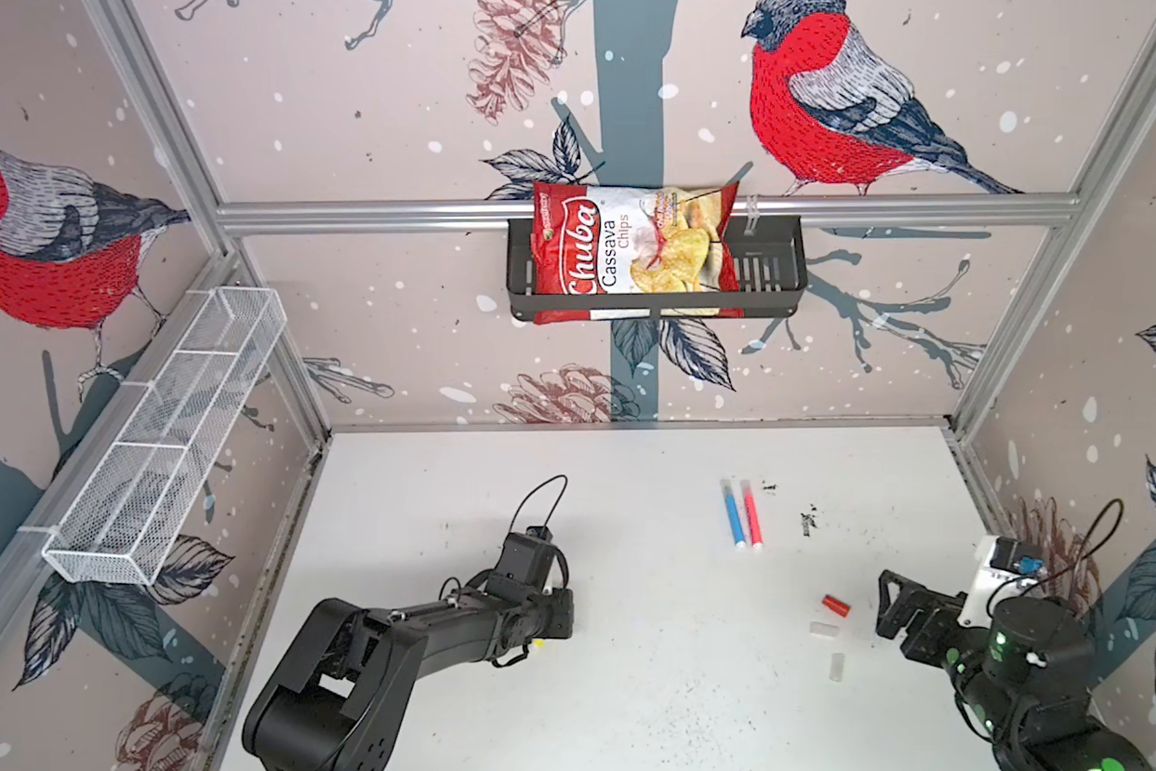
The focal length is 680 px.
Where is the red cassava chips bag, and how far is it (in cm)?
(590, 237), 88.8 cm
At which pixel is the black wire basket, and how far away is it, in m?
(771, 255), 0.961 m
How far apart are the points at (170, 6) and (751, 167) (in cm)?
72.7
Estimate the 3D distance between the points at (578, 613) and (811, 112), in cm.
74.5
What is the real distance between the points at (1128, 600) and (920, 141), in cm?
65.9
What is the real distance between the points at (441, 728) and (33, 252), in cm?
69.6
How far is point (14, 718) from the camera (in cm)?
64.7
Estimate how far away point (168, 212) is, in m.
0.880
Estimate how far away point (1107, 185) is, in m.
0.899
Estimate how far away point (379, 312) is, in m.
1.100
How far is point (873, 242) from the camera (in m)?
1.008
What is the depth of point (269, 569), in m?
1.107
